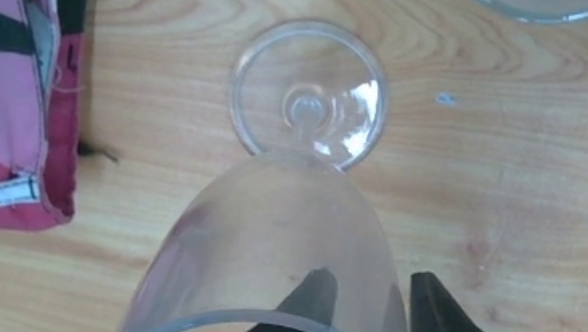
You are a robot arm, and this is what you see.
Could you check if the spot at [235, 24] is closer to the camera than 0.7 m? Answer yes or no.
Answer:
Yes
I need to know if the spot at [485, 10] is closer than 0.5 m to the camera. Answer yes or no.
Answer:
Yes
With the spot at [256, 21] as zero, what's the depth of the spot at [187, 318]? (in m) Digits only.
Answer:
-0.182
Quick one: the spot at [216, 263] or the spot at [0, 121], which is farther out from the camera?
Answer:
spot at [0, 121]
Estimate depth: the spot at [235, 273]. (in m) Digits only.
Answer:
0.123
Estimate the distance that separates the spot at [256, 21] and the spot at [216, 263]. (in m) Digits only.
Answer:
0.183
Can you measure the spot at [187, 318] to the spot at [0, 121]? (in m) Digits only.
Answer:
0.186
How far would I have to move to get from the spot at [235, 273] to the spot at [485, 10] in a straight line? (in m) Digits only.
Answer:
0.204
